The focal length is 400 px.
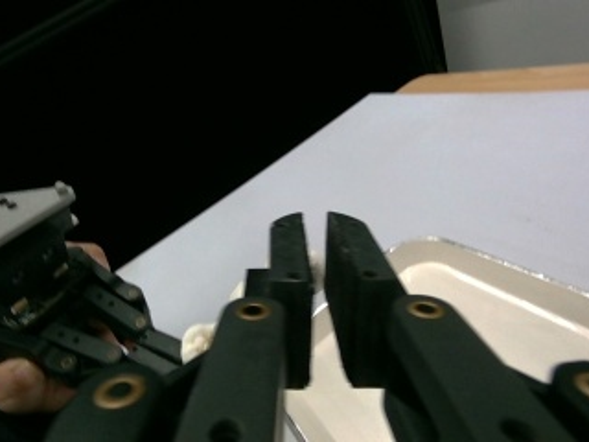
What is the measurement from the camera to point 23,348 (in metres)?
0.21

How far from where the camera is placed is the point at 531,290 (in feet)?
0.71

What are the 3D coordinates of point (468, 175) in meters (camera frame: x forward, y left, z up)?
(0.344, -0.147, 0.038)

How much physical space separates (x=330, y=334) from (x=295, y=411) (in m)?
0.06

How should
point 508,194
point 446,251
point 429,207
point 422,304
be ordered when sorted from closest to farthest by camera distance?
point 422,304 → point 446,251 → point 508,194 → point 429,207

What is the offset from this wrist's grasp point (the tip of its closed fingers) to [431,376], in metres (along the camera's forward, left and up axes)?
(-0.056, -0.015, -0.015)

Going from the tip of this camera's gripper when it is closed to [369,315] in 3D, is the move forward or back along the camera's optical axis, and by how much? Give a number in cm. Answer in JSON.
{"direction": "back", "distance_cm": 3.3}

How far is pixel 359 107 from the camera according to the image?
2.044 feet

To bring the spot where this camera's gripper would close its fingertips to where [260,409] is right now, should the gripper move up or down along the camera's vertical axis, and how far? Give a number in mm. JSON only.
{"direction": "down", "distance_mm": 17}

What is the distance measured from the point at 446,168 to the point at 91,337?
31.6 cm

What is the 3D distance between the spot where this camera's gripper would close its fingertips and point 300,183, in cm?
38.5

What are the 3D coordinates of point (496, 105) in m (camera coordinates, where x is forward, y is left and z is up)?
(0.422, -0.210, 0.120)

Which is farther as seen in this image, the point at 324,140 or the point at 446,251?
the point at 324,140

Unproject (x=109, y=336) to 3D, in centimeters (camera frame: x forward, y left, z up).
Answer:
(24.3, 11.5, -7.1)

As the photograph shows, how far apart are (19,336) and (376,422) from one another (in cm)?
19.8

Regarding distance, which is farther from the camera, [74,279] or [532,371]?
[74,279]

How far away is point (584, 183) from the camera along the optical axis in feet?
0.91

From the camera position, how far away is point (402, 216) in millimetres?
342

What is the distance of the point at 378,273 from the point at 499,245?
0.22 metres

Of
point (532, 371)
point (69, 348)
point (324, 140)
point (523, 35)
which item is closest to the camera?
point (532, 371)

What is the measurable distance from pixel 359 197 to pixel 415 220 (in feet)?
0.26

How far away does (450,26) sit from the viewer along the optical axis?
108.3 cm

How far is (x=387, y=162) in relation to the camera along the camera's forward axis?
16.93 inches

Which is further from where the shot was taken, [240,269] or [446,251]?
[240,269]

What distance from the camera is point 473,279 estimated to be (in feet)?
0.82

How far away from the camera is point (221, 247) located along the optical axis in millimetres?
451

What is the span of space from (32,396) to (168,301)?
0.650 ft
